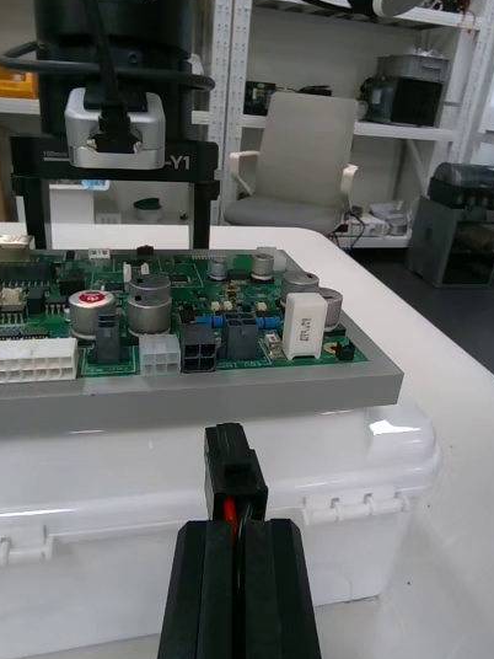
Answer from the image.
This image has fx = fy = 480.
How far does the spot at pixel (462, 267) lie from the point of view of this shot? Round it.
Around 272 centimeters.
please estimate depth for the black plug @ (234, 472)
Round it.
Around 12 centimeters.
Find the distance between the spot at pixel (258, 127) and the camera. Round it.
Around 250 centimeters.
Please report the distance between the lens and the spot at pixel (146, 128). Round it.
Around 20 centimeters.
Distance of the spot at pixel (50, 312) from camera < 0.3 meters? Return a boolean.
True
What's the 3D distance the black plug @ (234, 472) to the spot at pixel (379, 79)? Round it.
Around 304 centimeters.
